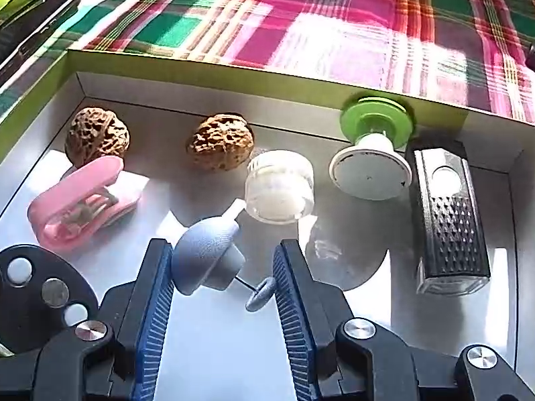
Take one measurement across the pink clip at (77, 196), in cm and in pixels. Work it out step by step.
Real size: about 2.5 cm
Opposite edges: (65, 178), (98, 228)
Size in the image = sqrt((98 - 65)^2 + (228 - 178)^2) = 60 px
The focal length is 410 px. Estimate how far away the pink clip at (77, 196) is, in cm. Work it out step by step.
Distance = focal length * real size / size in the image = 410 * 2.5 / 60 = 17.1 cm
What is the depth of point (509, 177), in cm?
16.5
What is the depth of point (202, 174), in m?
0.19
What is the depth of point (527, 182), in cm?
14.5
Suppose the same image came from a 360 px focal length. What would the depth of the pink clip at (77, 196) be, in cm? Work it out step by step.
Distance = focal length * real size / size in the image = 360 * 2.5 / 60 = 15.0 cm
